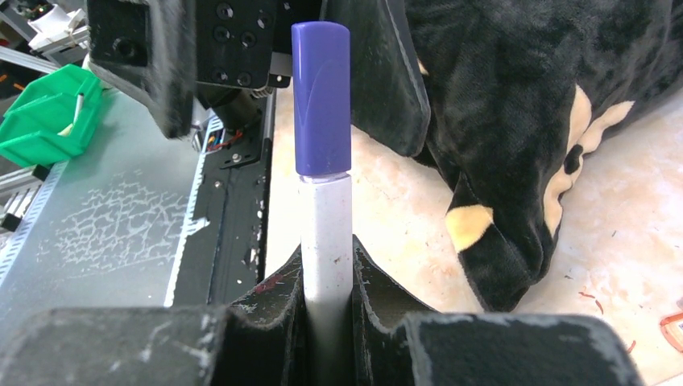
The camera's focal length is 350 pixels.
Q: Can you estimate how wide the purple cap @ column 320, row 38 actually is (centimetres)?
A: About 1.2 cm
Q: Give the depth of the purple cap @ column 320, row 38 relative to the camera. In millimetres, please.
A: About 68 mm
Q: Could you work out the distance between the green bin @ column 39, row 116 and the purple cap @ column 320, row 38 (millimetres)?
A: About 950 mm
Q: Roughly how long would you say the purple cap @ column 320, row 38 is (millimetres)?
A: About 30 mm
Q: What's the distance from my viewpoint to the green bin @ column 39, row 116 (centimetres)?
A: About 74.5 cm
